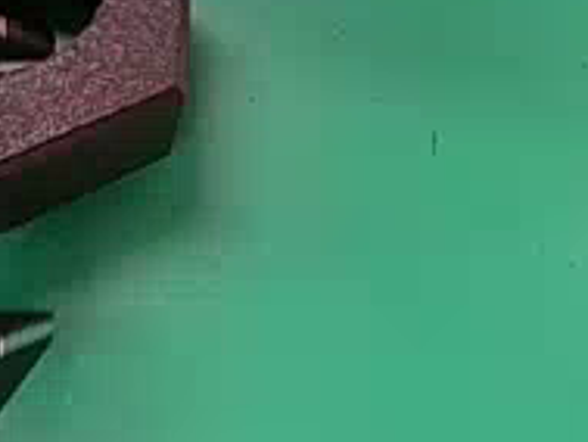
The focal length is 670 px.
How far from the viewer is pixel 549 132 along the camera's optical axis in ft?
0.734

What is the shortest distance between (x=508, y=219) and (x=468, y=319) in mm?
36

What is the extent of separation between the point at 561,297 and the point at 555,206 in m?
0.030

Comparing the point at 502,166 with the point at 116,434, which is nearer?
the point at 116,434

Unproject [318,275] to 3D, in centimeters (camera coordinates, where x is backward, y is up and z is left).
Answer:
(-19.5, -1.6, -0.8)

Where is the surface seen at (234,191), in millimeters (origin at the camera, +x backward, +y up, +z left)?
(-194, 9, 16)

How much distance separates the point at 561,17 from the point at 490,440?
14.9 cm

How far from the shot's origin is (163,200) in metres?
0.189

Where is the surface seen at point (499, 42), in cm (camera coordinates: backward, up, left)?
(-22.6, 6.2, -7.1)

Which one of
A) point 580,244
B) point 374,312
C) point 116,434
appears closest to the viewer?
point 116,434

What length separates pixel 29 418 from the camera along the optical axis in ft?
0.565

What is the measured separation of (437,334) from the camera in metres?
0.201

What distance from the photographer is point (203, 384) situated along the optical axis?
7.18 inches

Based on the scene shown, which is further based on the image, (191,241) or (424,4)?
(424,4)

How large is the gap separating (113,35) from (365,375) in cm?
11.3

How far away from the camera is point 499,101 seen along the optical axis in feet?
0.725

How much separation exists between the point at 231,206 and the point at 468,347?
0.082 m

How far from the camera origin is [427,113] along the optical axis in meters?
0.213

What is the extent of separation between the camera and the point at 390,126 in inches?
8.24

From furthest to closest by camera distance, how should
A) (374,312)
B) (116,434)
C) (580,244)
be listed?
(580,244)
(374,312)
(116,434)

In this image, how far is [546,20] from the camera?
9.15 inches

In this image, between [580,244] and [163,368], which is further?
[580,244]

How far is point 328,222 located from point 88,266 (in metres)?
0.067
